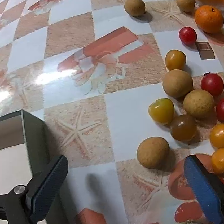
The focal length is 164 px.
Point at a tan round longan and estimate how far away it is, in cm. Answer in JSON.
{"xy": [153, 152], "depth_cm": 11.6}
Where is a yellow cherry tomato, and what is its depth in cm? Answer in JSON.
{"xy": [222, 160], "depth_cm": 11.1}
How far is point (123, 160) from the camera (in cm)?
13.7
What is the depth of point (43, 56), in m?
0.176
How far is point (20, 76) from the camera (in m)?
0.171
